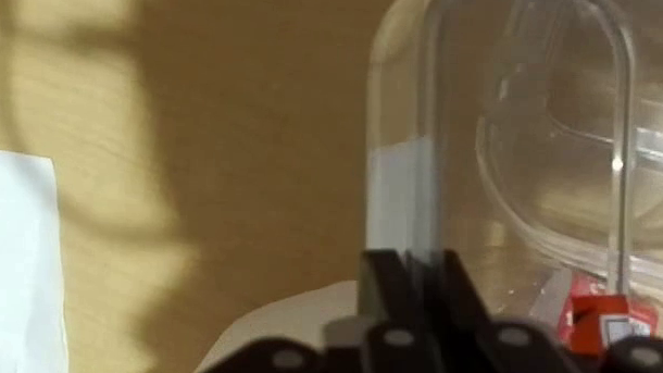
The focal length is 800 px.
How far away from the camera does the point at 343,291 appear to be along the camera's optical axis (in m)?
0.379

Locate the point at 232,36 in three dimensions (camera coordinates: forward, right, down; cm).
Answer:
(35.9, -4.5, -6.7)

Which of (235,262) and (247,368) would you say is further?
(235,262)

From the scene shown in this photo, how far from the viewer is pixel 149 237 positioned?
40.1 cm

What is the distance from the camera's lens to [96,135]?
1.277 ft

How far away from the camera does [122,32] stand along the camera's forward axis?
1.214 feet

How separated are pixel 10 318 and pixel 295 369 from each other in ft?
1.212

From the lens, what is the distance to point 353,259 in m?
0.379

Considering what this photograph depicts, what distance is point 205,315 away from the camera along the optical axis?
1.338 ft

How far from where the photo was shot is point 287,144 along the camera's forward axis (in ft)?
1.209

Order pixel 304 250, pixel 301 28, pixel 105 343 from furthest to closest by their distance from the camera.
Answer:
pixel 105 343
pixel 304 250
pixel 301 28

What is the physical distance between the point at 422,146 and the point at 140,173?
0.258m

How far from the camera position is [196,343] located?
415mm

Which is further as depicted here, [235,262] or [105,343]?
[105,343]

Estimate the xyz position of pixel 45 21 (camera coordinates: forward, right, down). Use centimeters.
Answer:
(37.7, -13.7, -7.9)

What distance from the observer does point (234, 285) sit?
39.8 cm

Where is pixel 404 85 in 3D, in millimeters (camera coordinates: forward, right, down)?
(165, 15, -20)

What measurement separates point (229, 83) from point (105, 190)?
0.090m

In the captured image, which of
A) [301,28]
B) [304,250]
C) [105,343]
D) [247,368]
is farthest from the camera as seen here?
[105,343]

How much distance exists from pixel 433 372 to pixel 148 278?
0.312 meters

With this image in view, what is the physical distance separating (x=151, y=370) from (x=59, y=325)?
0.058 meters

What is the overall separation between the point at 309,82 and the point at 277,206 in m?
0.062

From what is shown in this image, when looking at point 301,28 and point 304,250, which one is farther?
point 304,250
